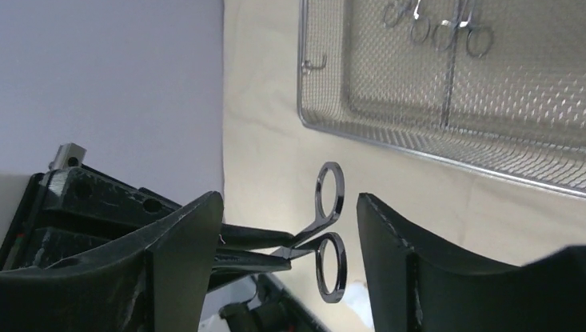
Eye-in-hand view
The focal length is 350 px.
1. Find the depth of the spot at pixel <387, 21>. Answer in inches. Leave out the unit.
15.5
2. Find the depth of the spot at pixel <394, 274>. Answer in inches. Leave out the unit.
3.6
3. Find the depth of the spot at pixel <560, 105>. Answer in inches. Leave out the unit.
10.5
4. Find the depth of the spot at pixel <246, 87>. Answer in inches. Leave out the unit.
27.5
5. Find the depth of the spot at pixel <127, 77>. Answer in inches. Leave out the unit.
26.9
6. Find the depth of the spot at pixel <69, 17>. Answer in inches. Leave out the unit.
23.7
